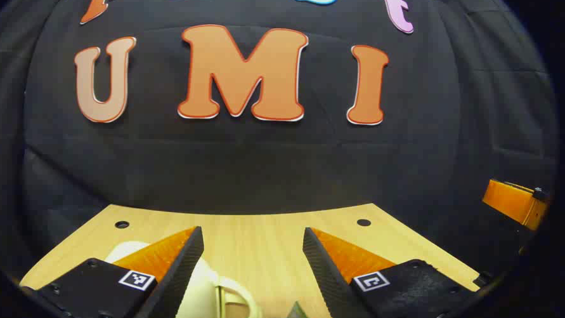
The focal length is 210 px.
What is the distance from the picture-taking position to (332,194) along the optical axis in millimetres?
737

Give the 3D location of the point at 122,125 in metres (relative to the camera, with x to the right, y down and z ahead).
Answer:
(-0.489, -0.107, 0.475)

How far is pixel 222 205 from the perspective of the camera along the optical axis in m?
0.68

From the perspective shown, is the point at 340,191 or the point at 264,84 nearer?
the point at 264,84

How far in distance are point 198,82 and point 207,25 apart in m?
0.20

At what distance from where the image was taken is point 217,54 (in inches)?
18.26

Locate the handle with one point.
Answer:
(236, 310)

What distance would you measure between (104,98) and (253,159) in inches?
21.14

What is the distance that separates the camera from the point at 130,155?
52.4 centimetres

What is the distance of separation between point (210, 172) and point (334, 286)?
1.948 feet

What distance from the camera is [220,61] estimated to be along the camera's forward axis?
0.47 meters

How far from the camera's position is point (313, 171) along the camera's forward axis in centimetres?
68.5

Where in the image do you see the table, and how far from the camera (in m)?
[262,240], 0.578 m

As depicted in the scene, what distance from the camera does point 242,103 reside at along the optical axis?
0.54 meters

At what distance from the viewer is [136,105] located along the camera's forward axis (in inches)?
18.21

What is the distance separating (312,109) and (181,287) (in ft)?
1.95

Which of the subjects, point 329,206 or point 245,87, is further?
point 329,206

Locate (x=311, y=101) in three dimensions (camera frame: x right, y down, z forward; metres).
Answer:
(0.092, -0.196, 0.588)

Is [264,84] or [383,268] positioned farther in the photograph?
[264,84]
